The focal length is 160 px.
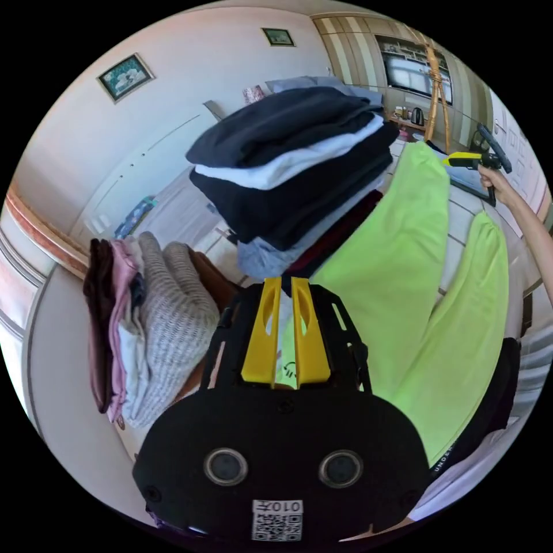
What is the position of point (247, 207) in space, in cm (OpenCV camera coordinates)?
(-3.7, -9.4, 18.9)

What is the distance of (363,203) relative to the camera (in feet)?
1.184

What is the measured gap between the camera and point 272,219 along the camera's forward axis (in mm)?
207

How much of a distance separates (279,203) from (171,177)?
82.06 inches

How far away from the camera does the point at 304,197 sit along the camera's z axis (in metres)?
0.206

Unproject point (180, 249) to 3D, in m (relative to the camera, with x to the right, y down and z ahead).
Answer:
(-0.248, -0.083, 0.363)

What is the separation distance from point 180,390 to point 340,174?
0.504 m

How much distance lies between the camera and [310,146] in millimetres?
167

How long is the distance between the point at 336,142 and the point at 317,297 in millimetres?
233

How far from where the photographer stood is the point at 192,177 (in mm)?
317

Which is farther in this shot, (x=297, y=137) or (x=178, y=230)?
(x=178, y=230)

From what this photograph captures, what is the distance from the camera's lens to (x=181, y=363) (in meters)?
0.216

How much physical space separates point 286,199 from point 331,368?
0.649 feet

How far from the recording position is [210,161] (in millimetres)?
200

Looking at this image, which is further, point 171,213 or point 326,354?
point 171,213

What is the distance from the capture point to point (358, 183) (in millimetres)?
242

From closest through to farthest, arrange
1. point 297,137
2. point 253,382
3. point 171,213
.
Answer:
1. point 253,382
2. point 297,137
3. point 171,213

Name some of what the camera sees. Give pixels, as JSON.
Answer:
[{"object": "bright green long pants", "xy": [391, 277]}]
